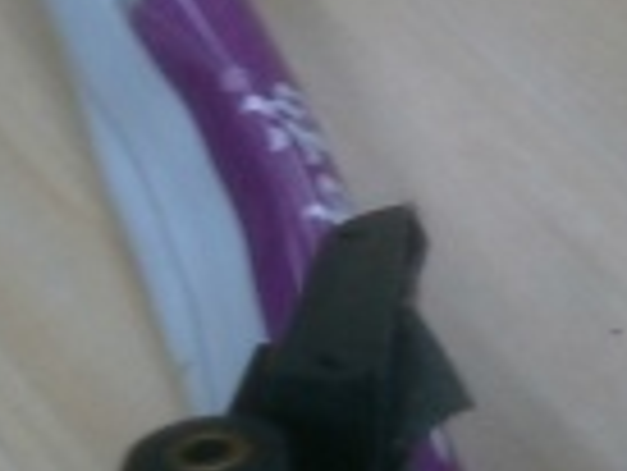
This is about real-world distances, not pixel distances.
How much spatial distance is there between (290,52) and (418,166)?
0.030 metres

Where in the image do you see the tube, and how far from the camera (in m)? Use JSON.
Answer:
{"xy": [194, 102], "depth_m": 0.130}

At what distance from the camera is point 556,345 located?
149 millimetres

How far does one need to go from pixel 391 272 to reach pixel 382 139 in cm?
7.8

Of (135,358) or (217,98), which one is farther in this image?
(135,358)

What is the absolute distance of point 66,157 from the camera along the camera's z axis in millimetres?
169

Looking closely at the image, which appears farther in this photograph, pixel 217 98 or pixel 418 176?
pixel 418 176

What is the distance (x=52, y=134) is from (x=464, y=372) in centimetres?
7.8

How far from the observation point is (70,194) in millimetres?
167

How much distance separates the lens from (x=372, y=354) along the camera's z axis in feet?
0.246

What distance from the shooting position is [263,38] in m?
0.131

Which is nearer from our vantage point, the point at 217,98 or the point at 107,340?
the point at 217,98

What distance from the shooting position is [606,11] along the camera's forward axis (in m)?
0.167

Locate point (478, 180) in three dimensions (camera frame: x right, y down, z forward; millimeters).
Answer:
(27, -9, 160)

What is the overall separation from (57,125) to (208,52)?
5.1 centimetres

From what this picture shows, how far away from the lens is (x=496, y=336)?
0.151 metres

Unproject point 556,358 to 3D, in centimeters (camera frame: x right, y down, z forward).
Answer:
(3.7, 1.9, 14.9)

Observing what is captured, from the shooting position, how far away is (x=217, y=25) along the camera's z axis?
0.429 feet
